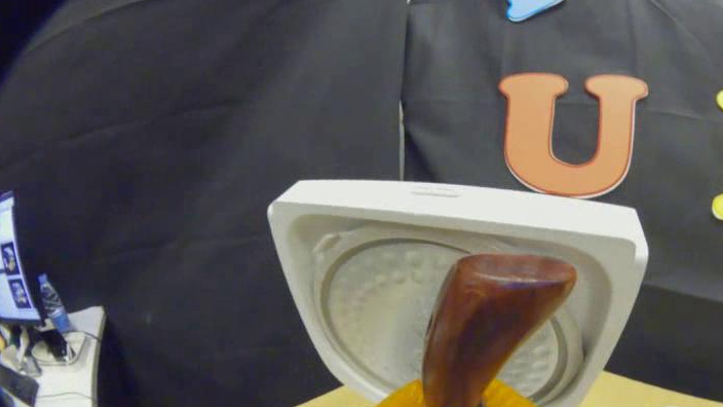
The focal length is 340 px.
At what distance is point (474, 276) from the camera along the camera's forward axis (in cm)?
7.1

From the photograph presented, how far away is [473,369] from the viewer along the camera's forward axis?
0.076 metres

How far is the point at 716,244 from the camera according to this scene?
12.46 inches

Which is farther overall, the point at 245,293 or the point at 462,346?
the point at 245,293

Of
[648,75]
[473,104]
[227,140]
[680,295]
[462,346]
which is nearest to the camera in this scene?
[462,346]

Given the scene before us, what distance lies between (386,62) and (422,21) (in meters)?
0.194

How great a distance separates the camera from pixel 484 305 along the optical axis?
6.8 centimetres

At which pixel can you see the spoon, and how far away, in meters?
(488, 322), 0.069 meters

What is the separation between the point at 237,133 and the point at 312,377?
33.89 inches

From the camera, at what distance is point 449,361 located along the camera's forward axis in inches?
3.06

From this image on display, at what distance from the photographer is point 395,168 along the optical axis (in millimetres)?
807

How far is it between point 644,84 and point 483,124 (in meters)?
0.378

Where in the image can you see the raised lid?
(365,224)

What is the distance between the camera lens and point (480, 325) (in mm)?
70

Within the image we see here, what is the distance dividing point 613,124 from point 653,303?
0.413 meters

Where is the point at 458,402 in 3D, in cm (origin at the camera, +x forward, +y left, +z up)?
(8.1, -2.6, -6.9)

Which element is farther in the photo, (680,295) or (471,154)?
(471,154)

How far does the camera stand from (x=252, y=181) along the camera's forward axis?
2.849 ft

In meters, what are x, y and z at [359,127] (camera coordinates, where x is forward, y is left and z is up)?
(0.760, 0.011, 0.201)
